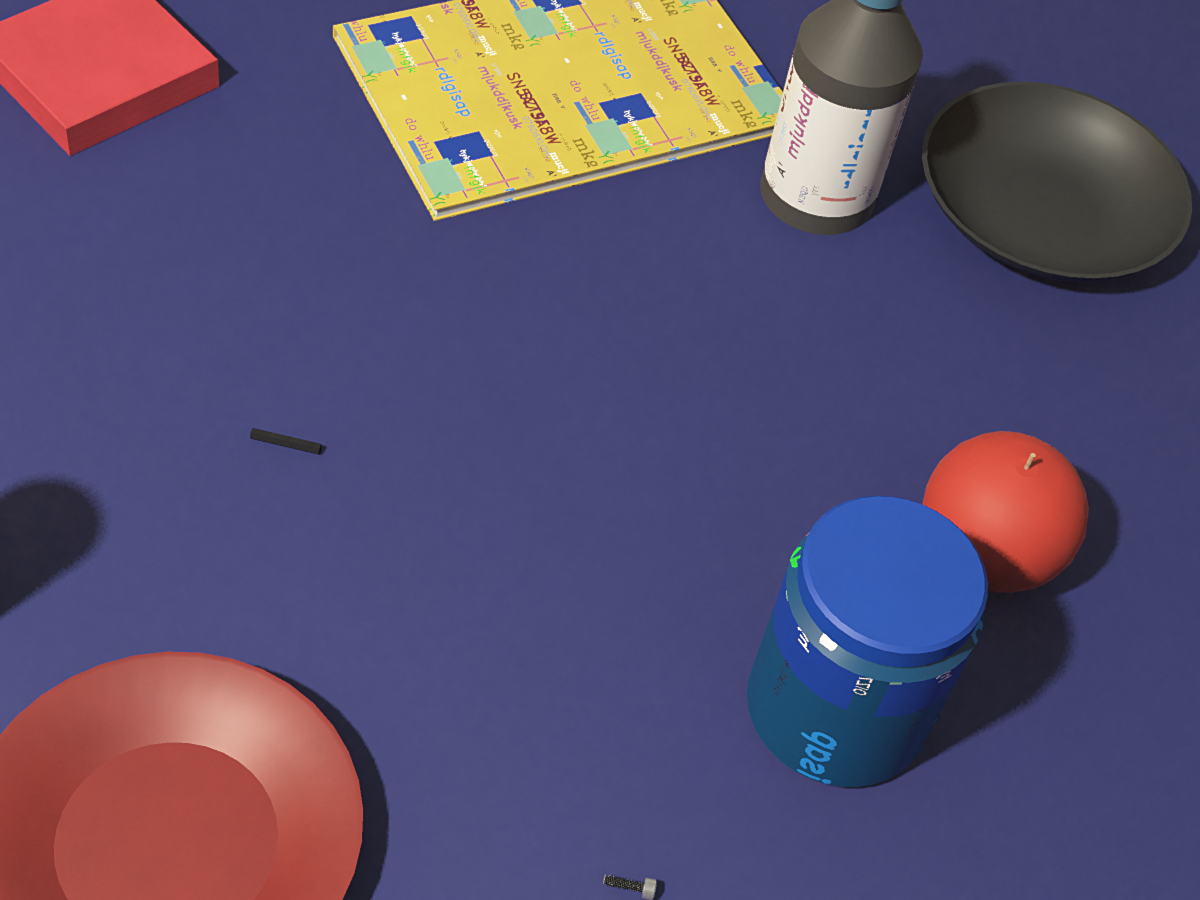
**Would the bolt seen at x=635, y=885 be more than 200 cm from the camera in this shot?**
No

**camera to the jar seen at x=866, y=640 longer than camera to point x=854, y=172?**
No

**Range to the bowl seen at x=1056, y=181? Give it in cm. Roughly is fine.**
Approximately 115 cm

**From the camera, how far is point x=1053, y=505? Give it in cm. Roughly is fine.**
Approximately 91 cm

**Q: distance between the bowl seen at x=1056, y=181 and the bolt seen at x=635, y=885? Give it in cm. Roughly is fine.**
Approximately 54 cm

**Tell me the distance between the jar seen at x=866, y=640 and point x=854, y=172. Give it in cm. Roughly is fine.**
Approximately 36 cm

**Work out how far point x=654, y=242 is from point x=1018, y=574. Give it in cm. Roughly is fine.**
Approximately 30 cm

